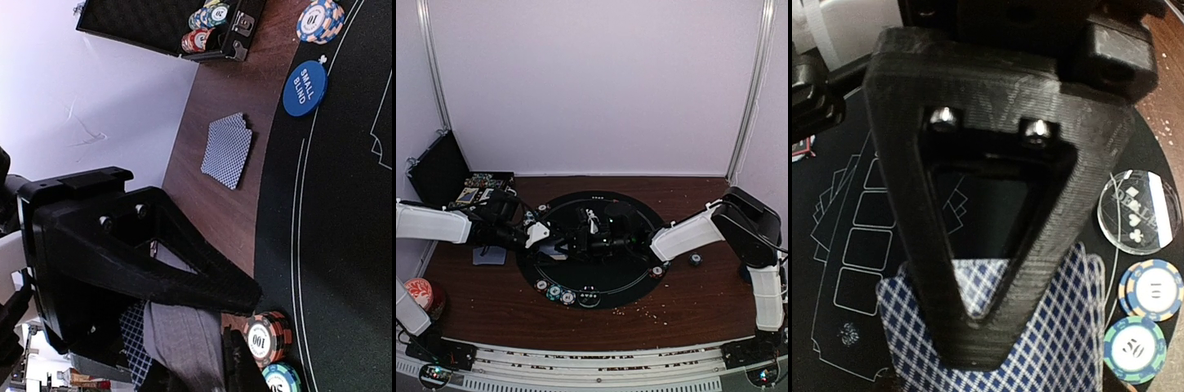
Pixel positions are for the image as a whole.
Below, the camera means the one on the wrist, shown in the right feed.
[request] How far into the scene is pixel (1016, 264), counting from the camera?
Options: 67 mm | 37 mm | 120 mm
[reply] 67 mm
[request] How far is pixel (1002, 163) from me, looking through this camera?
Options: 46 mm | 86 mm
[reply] 86 mm
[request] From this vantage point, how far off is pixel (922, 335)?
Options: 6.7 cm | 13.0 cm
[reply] 6.7 cm
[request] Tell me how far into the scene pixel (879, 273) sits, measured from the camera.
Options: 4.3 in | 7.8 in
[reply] 7.8 in
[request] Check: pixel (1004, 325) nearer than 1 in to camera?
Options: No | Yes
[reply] No
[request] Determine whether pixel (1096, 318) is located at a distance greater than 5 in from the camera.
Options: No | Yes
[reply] No
